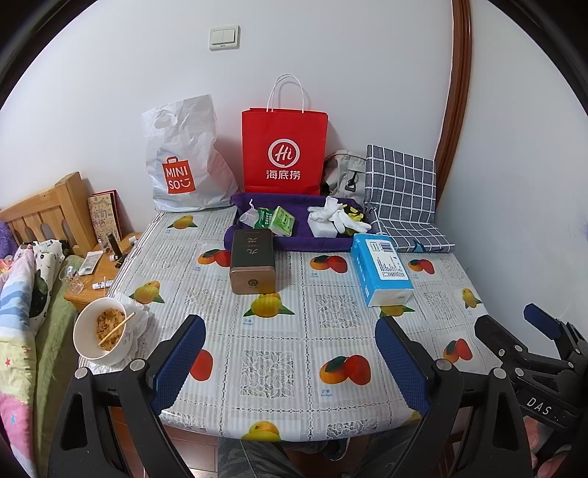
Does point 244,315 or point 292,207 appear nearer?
point 244,315

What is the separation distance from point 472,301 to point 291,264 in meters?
0.468

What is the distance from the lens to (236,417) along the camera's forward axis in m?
0.246

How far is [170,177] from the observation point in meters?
0.505

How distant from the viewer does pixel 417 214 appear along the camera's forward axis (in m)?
0.622

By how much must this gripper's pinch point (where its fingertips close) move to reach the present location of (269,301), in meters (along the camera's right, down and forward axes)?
(-0.037, 0.049, 0.275)

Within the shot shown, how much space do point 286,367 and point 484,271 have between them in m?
0.684

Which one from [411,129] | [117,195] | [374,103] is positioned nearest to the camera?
[374,103]

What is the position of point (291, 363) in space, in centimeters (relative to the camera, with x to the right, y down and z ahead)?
(0.1, 16.4, 31.9)

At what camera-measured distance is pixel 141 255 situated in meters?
0.460

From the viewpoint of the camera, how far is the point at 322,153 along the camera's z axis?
0.577m

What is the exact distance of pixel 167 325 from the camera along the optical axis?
341 mm

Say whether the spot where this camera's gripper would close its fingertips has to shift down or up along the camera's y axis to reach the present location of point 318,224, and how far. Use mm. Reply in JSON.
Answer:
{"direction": "up", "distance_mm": 108}

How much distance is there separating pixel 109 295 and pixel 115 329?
0.148m

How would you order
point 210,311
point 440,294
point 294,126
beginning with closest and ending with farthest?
1. point 210,311
2. point 440,294
3. point 294,126

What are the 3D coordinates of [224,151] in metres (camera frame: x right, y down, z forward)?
(-0.215, -0.338, 0.660)

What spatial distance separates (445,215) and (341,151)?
500 mm

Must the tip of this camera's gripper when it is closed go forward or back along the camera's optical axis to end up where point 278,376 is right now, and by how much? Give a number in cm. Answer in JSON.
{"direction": "forward", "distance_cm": 17.1}

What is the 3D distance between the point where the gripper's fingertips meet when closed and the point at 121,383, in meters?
0.098

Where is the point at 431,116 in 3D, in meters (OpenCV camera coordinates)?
(0.516, -0.511, 0.590)

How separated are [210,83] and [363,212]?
0.614 metres

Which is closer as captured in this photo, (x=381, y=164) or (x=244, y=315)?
(x=244, y=315)

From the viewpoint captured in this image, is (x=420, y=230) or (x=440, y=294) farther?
(x=420, y=230)

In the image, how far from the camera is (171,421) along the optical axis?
0.224 m

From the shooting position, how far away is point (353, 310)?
0.402 meters

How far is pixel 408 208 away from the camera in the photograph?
0.614 m

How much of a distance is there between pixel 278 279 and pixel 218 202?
12.01 inches
